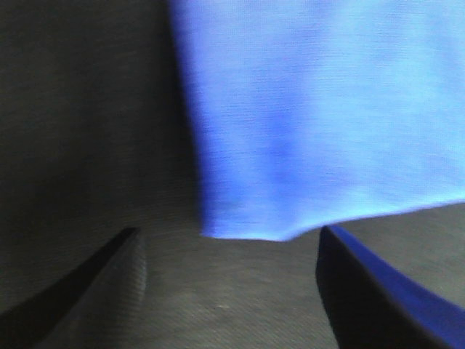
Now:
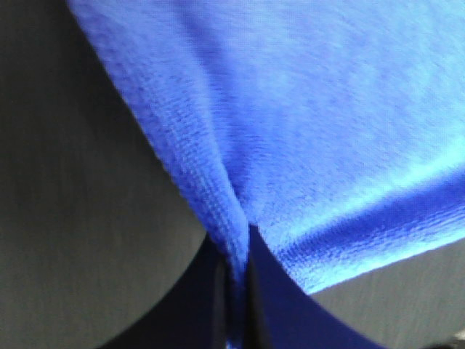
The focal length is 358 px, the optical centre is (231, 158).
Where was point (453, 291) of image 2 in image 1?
out of view
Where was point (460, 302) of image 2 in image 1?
out of view
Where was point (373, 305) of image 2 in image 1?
out of view
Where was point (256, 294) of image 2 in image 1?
on the gripper
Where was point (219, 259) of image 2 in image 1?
on the gripper
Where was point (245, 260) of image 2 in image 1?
on the gripper
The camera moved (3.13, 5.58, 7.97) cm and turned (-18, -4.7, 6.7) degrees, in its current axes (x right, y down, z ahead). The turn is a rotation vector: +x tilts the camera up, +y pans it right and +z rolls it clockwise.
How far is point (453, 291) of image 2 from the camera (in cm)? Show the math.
In image 1: out of view, so can't triangulate
Estimated depth ≈ 23.5 cm
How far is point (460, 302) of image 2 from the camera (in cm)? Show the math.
In image 1: out of view, so can't triangulate
Estimated depth ≈ 24.4 cm
